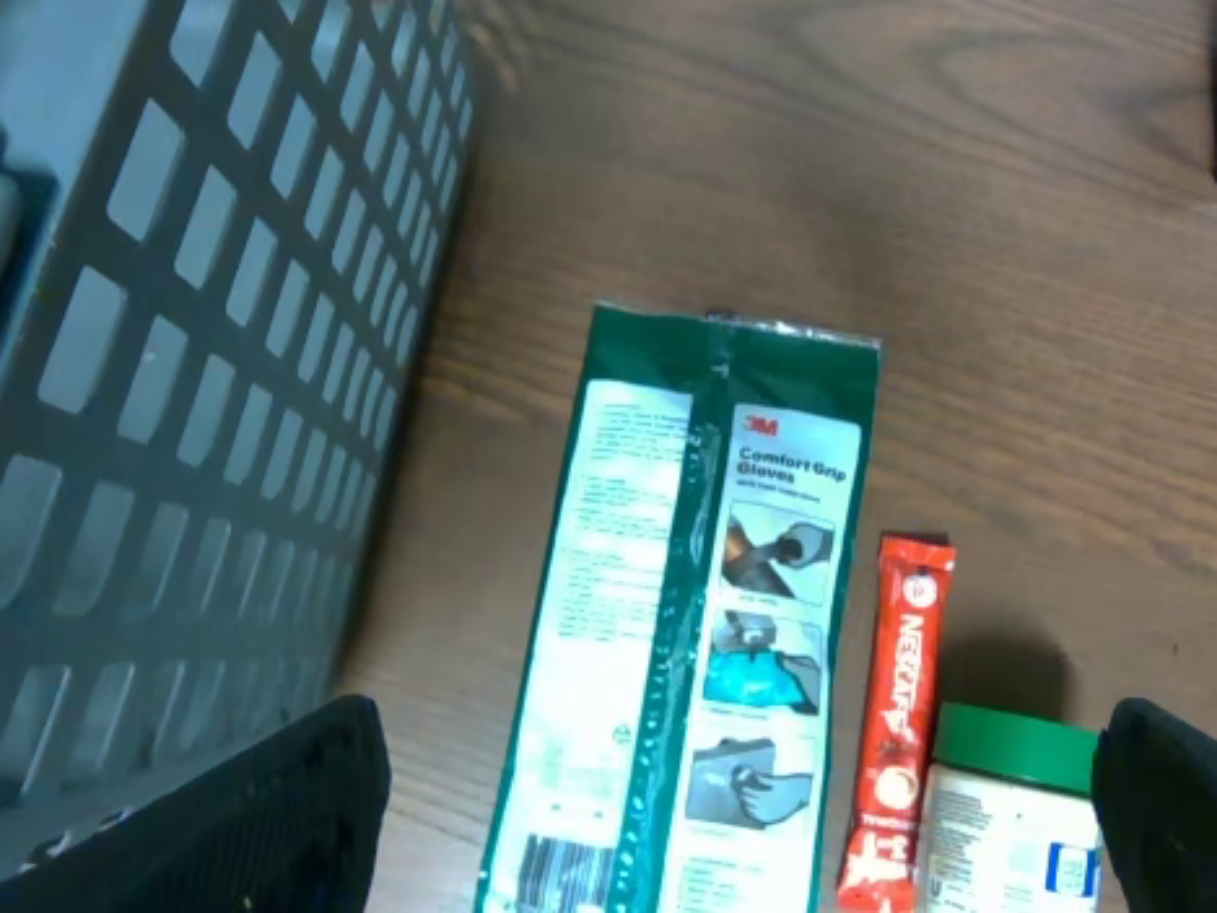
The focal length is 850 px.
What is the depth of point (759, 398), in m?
0.39
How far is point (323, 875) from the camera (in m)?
0.09
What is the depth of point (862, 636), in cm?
37.5
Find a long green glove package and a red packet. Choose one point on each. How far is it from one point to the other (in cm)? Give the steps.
Long green glove package: pixel (662, 787), depth ≈ 34.3 cm
Red packet: pixel (917, 561), depth ≈ 38.1 cm
Gap across the image ≈ 14.2 cm
Depth gap = 38.1 − 34.3 = 3.8 cm
Distance = √(gap across the image² + depth gap²) = √(14.2² + 3.8²) = 14.7 cm
